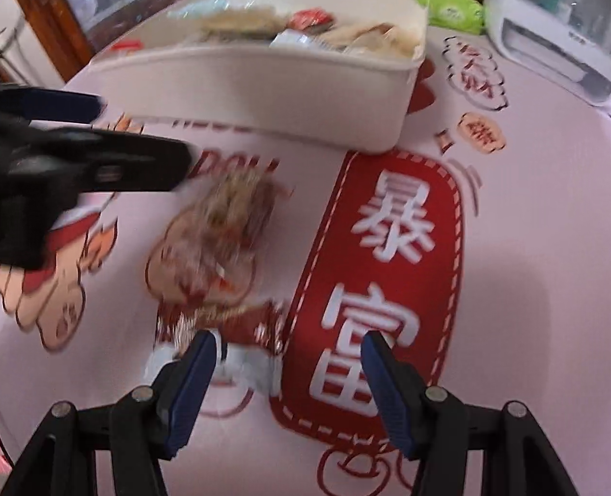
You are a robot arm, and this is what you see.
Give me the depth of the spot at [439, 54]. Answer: Estimated at 0.301 m.
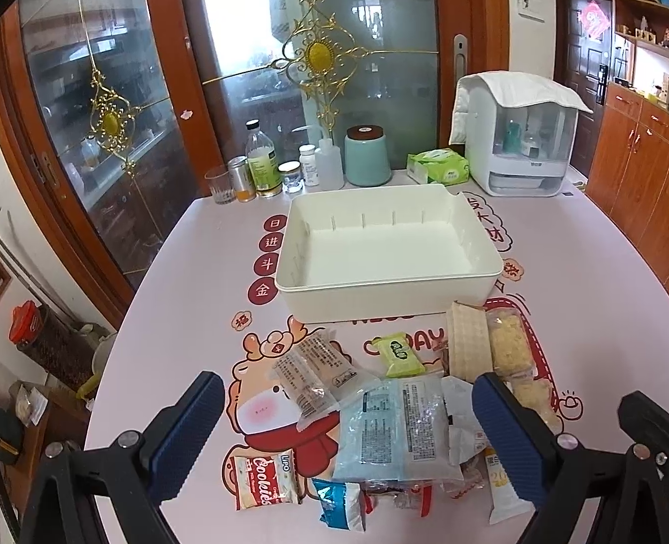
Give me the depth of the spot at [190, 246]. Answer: Estimated at 0.659 m.
